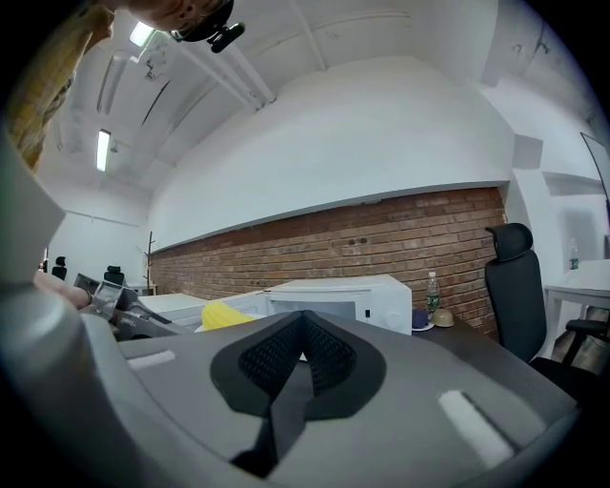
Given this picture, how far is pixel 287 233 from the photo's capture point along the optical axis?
103.2 cm

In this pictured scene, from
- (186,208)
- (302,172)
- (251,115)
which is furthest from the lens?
(186,208)

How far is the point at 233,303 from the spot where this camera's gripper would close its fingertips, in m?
0.326

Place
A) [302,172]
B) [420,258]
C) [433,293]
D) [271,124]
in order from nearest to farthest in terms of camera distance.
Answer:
1. [433,293]
2. [420,258]
3. [302,172]
4. [271,124]

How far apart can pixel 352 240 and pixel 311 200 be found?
1.135 feet

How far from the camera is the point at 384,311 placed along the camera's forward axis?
301mm

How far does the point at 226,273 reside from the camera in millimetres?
1251

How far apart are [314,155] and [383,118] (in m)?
0.548

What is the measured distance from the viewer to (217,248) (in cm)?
134.4

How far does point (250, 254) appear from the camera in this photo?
1153 mm

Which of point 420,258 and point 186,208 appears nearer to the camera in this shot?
point 420,258

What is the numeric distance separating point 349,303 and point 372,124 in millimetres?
1058

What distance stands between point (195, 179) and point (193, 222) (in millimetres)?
623

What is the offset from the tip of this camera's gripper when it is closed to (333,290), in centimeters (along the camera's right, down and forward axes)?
(8.5, 8.2, 28.2)

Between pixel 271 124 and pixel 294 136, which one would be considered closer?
pixel 294 136

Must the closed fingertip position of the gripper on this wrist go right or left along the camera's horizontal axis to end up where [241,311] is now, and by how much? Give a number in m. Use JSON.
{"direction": "left", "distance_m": 0.174}

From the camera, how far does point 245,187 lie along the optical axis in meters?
1.086

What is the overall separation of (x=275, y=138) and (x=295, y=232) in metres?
0.806

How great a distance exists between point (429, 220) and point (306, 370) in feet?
3.090

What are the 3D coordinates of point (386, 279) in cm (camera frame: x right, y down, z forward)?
(27.7, 12.9, 44.6)

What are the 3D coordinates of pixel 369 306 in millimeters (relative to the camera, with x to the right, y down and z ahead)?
(166, 168, 339)

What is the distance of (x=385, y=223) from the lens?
0.781m

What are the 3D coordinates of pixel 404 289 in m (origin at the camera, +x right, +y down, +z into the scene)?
(0.229, 0.109, 0.286)

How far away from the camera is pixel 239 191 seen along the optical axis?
1.108 metres

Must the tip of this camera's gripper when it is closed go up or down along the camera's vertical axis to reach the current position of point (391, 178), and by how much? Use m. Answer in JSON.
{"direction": "up", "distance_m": 0.396}

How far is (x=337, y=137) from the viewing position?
2.687 ft

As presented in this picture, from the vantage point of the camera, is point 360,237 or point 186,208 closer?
point 360,237
